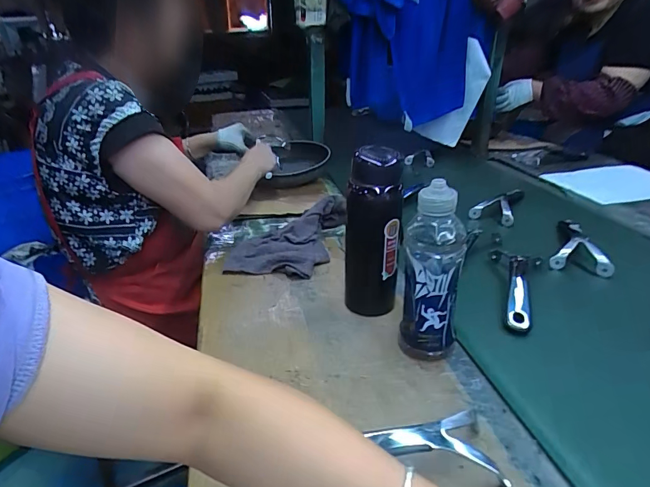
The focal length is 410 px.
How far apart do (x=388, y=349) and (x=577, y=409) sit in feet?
0.720

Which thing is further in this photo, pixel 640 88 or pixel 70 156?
pixel 640 88

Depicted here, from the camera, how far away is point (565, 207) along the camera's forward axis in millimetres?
979

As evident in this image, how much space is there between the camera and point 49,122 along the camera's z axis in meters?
0.661

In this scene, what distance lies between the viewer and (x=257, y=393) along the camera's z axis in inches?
10.93

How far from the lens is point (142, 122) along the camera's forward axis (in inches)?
26.32

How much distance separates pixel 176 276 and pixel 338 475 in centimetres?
67.8

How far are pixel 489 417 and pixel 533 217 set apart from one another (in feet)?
1.983

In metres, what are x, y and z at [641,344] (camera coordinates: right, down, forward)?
(0.411, 0.133, 0.573)

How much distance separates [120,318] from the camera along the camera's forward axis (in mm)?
262

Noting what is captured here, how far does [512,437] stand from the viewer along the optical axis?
1.427 feet

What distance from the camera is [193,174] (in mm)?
717

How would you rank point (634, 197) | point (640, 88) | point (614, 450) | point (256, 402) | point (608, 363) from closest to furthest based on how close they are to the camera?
point (256, 402)
point (614, 450)
point (608, 363)
point (634, 197)
point (640, 88)

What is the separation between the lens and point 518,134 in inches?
63.97

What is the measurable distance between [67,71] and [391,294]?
70.1 centimetres

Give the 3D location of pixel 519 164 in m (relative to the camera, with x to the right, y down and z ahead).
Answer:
(0.589, -0.241, 1.309)

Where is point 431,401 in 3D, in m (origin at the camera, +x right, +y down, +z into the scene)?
(0.120, 0.181, 0.483)

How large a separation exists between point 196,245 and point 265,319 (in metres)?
0.300

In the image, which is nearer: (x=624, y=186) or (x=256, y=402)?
(x=256, y=402)

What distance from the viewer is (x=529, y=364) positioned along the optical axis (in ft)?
1.868

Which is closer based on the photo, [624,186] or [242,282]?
[242,282]

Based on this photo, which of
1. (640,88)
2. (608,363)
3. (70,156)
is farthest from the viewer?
(640,88)

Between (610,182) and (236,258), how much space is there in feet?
3.279
